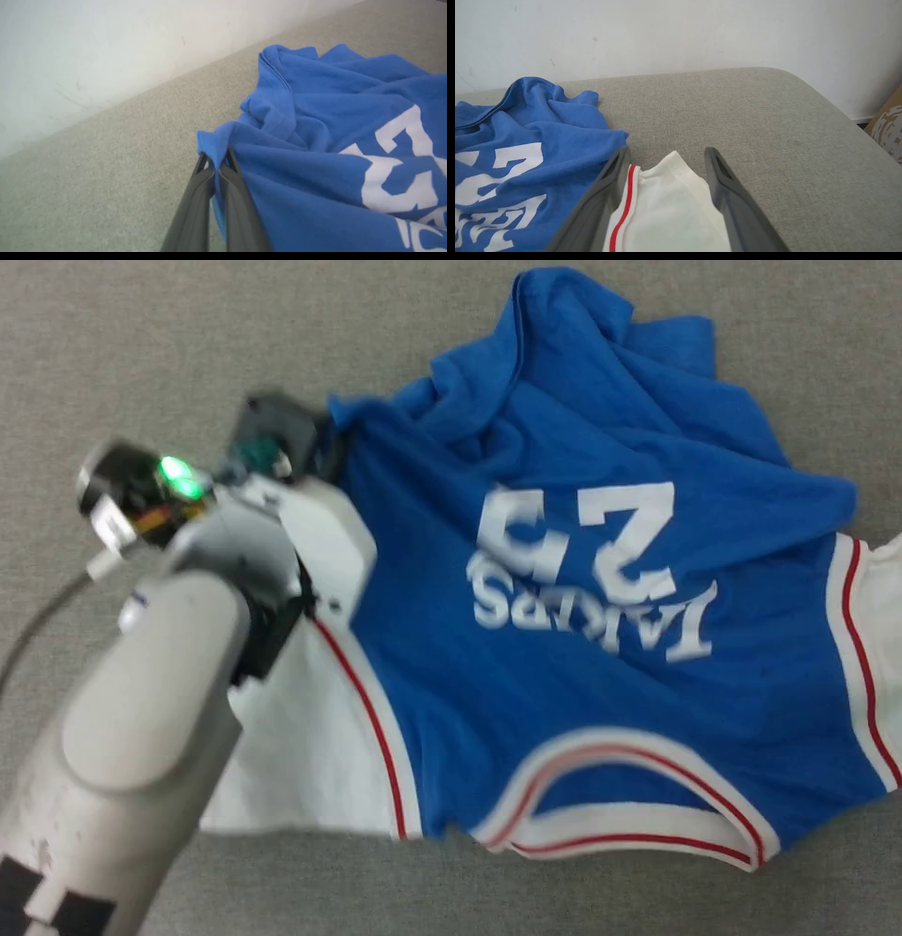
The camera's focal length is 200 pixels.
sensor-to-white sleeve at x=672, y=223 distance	162 millimetres
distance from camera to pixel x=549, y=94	294 millimetres
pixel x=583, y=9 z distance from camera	413 millimetres
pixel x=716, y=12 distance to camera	448 millimetres
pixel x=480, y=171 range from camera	189 millimetres
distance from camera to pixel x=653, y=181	187 millimetres
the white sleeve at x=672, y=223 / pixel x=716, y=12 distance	451 millimetres
